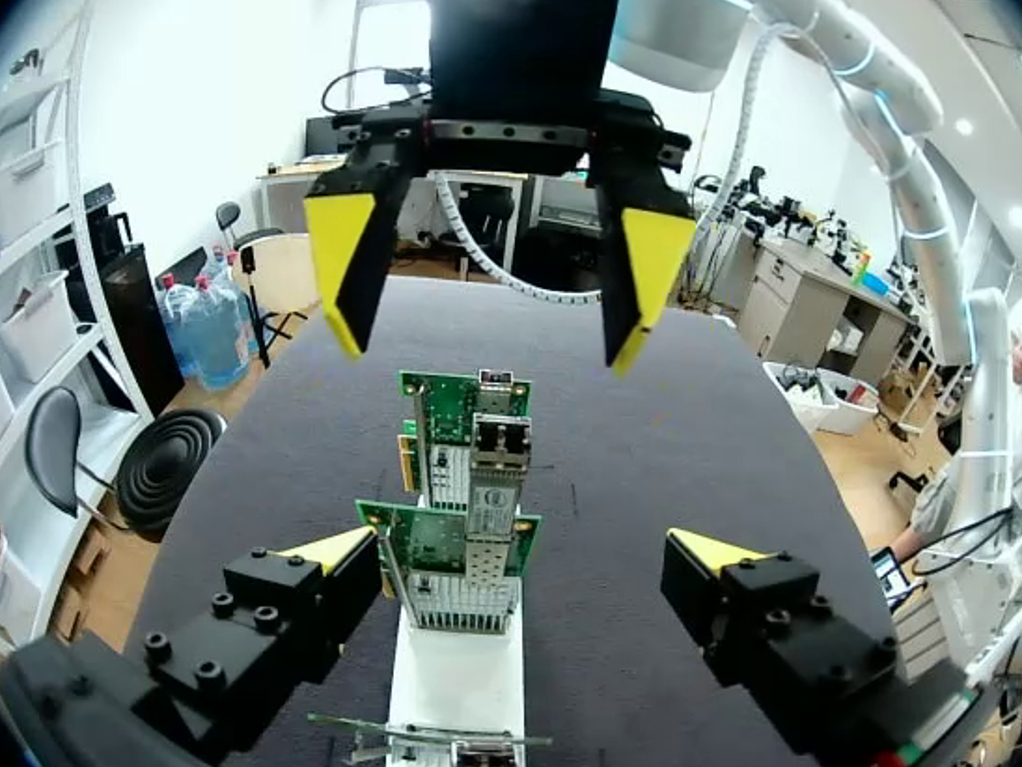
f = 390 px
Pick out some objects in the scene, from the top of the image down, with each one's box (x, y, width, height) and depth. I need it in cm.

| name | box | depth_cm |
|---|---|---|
| black monitor | [304, 116, 37, 41] | 224.7 |
| black chair | [438, 185, 77, 93] | 209.4 |
| grey cabinet | [739, 250, 110, 118] | 154.7 |
| white storage bin | [763, 362, 74, 71] | 151.0 |
| white storage bin | [819, 370, 59, 65] | 158.1 |
| green circuit board | [399, 371, 133, 75] | 19.6 |
| green circuit board | [356, 500, 187, 77] | 13.9 |

